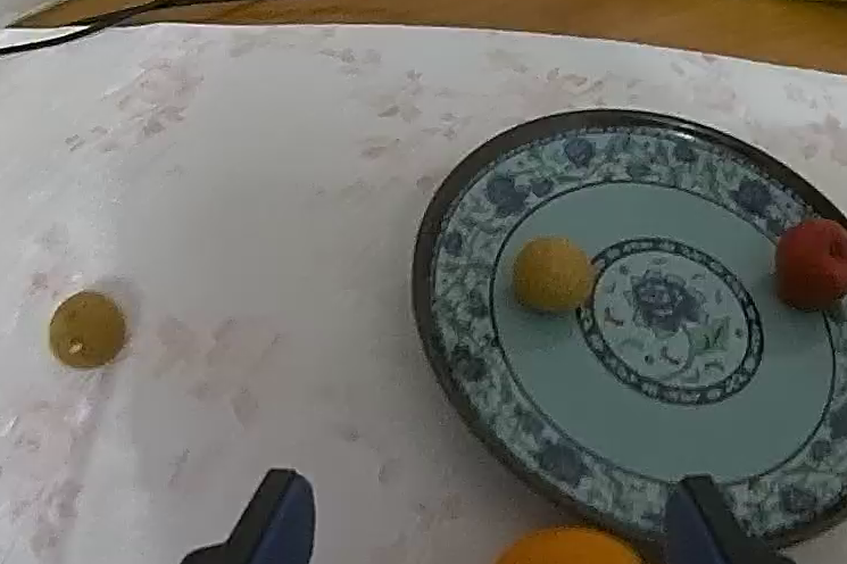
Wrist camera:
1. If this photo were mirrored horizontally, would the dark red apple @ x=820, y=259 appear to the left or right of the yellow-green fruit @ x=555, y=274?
left
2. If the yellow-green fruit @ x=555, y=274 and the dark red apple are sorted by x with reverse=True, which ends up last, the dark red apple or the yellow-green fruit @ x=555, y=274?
the yellow-green fruit
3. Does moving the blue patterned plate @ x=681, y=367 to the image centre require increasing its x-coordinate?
no
